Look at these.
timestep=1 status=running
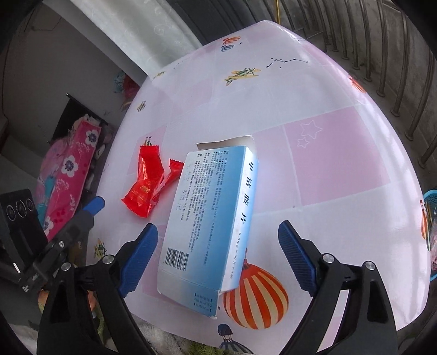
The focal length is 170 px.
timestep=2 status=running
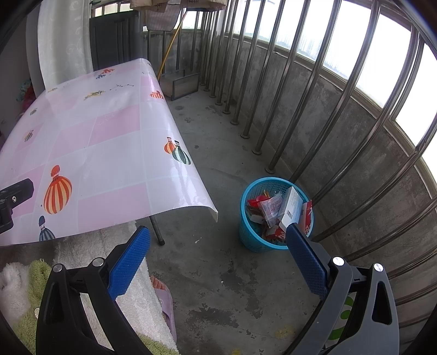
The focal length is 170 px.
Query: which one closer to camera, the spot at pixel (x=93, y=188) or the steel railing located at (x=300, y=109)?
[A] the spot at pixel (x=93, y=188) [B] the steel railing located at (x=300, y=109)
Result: [A]
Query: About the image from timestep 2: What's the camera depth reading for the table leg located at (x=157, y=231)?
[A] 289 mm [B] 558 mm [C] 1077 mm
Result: [B]
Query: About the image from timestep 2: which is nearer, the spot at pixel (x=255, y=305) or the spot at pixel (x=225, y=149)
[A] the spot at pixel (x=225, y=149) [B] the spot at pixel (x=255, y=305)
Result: [B]
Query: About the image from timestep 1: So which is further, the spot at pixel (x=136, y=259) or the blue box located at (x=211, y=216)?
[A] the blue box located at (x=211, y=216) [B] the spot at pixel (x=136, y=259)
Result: [A]
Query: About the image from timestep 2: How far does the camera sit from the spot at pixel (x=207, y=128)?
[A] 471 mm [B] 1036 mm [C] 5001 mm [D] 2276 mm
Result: [B]
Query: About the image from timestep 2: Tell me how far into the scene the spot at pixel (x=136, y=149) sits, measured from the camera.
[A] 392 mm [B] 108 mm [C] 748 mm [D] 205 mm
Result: [D]
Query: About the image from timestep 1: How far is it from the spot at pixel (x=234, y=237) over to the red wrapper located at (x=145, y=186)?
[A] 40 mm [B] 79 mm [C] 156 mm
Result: [C]
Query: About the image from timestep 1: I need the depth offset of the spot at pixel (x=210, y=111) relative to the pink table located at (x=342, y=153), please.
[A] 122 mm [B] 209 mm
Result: [A]
